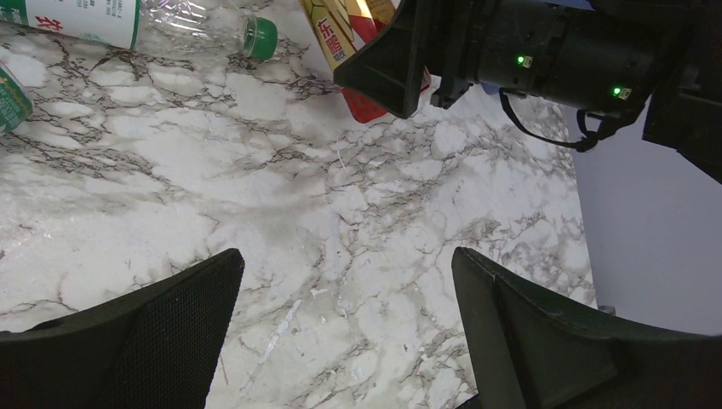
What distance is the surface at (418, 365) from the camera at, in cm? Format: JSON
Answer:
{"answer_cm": 41.2}
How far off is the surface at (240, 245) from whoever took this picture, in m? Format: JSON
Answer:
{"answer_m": 0.306}
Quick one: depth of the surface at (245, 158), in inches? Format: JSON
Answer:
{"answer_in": 12.5}
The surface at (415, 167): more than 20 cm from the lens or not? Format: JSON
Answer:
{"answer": true}
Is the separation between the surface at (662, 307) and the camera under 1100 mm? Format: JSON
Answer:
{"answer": true}
